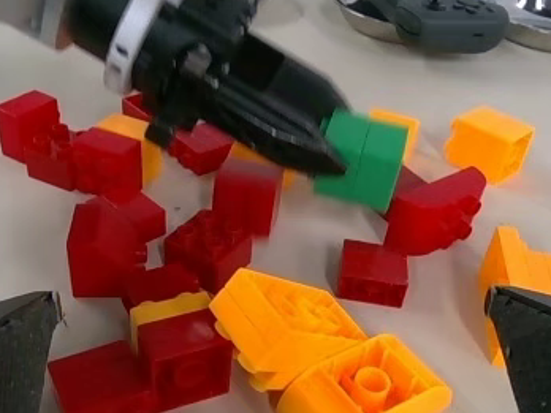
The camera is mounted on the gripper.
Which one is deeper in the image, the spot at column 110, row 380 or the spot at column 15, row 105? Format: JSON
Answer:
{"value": "spot at column 15, row 105"}
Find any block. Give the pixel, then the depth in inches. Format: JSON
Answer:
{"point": [364, 157], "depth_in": 11.6}
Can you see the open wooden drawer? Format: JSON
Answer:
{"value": false}
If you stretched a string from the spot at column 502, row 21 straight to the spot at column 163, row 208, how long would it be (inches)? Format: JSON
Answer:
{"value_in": 14.3}
